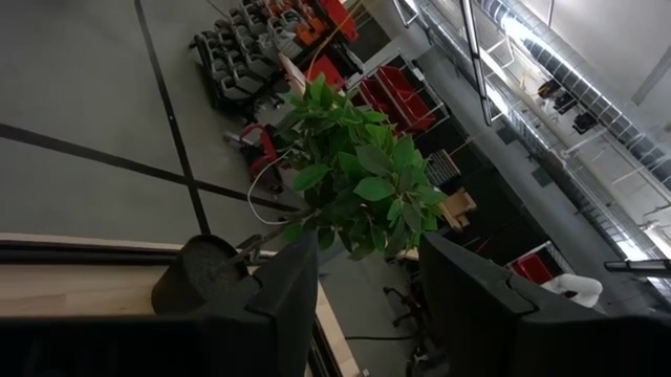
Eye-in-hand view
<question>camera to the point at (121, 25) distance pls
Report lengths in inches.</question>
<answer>104.2 in</answer>
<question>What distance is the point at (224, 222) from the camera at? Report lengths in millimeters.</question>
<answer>2260 mm</answer>
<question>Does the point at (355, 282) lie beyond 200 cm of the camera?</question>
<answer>yes</answer>
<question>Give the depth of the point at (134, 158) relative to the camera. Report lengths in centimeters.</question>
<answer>193.2 cm</answer>
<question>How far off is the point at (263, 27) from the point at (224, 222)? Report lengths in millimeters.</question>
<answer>1874 mm</answer>
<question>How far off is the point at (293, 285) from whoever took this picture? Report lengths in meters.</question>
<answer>0.072 m</answer>
